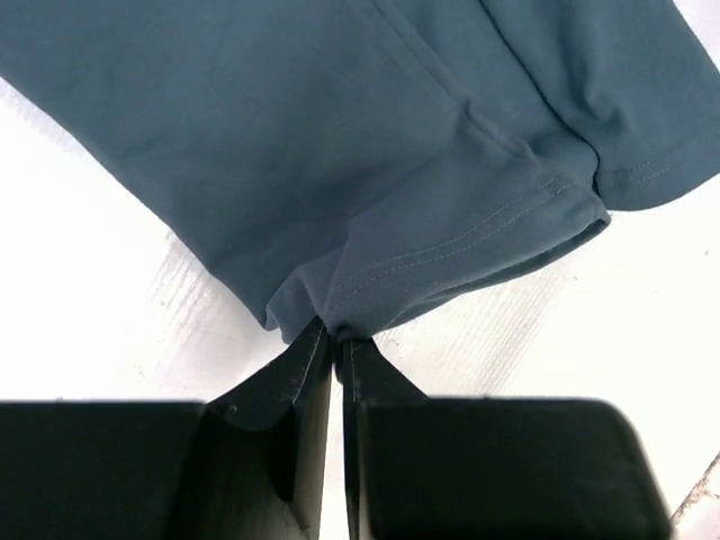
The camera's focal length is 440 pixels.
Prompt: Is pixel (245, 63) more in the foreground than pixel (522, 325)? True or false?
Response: True

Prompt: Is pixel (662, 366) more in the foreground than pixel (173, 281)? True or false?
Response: False

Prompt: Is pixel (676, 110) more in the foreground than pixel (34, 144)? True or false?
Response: False

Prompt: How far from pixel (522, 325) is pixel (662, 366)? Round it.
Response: The straight-line distance between pixel (662, 366) and pixel (522, 325) is 4 inches.

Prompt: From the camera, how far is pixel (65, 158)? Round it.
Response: Pixel (65, 158) appears at a camera distance of 7 inches.

